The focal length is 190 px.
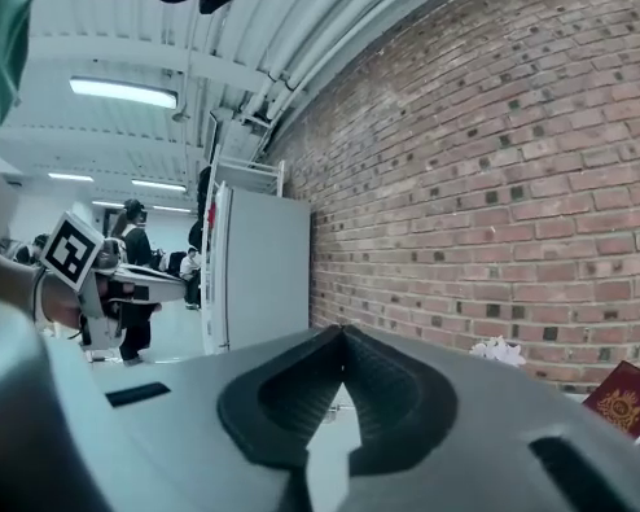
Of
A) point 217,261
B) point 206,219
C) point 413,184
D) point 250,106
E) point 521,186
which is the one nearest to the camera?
point 521,186

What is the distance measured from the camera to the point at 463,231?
54.1 centimetres

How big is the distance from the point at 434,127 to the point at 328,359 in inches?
33.62

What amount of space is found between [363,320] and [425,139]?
868 millimetres

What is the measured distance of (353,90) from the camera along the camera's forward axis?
978 millimetres

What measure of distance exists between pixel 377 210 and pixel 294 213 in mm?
535

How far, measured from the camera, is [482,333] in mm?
487

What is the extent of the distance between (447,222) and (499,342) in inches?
16.18

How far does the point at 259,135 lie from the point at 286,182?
88.8cm

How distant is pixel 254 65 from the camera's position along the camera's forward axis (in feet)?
4.370

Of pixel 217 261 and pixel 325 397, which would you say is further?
pixel 217 261

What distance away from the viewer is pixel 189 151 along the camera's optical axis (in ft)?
9.142

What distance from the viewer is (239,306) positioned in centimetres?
100.5

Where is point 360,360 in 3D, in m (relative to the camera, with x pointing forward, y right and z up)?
(0.093, 0.019, -0.053)

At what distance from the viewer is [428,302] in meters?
0.655

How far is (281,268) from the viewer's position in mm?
1137

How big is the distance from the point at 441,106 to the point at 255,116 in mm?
1873

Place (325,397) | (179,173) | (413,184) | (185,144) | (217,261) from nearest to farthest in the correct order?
(325,397) < (413,184) < (217,261) < (185,144) < (179,173)

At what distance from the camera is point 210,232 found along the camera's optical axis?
1359 mm

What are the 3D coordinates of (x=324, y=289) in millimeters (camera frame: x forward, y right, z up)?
(1215, 26, -209)

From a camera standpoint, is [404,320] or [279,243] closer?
[404,320]

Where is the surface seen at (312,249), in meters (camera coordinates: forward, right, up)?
(1.336, -0.049, 0.044)

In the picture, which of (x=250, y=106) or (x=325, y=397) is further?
(x=250, y=106)
